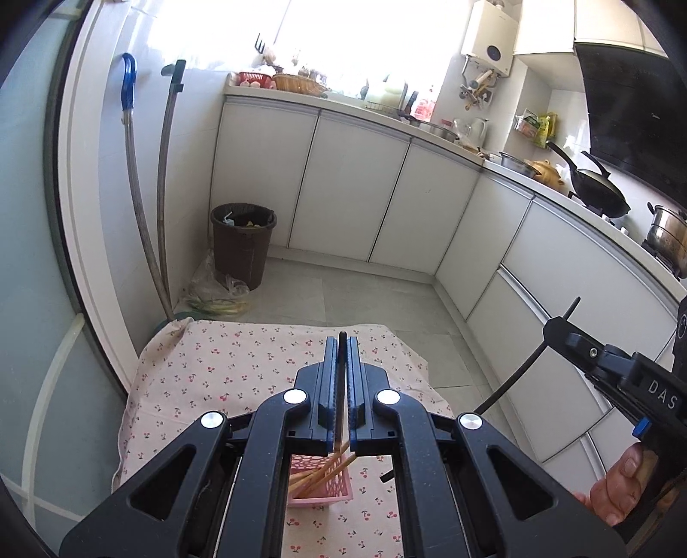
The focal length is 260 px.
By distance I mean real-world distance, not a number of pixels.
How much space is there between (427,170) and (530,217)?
50.2cm

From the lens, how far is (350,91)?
4.305ft

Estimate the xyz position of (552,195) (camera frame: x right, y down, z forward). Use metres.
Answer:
(0.725, -0.293, 0.672)

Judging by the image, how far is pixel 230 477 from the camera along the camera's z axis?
0.06 meters

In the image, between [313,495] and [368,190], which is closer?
[313,495]

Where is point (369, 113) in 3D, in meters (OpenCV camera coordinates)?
(0.103, -0.669, 0.909)

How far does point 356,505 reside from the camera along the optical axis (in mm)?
294

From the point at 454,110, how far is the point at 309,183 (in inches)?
45.60

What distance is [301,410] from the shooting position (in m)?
0.07

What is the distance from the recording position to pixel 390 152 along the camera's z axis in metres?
1.02

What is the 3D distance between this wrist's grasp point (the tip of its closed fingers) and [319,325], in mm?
887

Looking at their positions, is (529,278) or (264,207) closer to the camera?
(529,278)

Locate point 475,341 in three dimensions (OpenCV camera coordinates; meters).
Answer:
(0.589, 0.275, 1.065)

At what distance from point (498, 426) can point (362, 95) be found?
179.4cm

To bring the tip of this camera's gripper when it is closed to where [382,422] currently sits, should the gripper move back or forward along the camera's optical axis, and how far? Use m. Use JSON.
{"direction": "back", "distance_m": 0.059}

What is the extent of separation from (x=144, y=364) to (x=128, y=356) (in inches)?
2.23

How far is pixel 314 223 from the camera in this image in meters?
1.17

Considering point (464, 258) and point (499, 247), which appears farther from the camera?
point (464, 258)

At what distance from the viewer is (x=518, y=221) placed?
2.838 feet

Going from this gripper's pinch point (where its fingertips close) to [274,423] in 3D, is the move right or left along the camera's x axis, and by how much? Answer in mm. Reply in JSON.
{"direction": "left", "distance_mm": 19}

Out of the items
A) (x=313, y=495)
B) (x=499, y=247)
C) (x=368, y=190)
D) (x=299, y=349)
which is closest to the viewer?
(x=313, y=495)

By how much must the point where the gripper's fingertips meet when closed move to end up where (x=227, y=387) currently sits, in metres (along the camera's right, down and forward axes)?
(-0.205, 0.154, 0.277)

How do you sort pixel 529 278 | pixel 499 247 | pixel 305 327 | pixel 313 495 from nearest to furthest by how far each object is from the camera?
pixel 313 495, pixel 305 327, pixel 529 278, pixel 499 247

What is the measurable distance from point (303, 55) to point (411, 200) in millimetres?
1137

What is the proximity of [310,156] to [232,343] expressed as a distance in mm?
815

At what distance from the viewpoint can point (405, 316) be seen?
1.19 metres

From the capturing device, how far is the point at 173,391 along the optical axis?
1.197ft
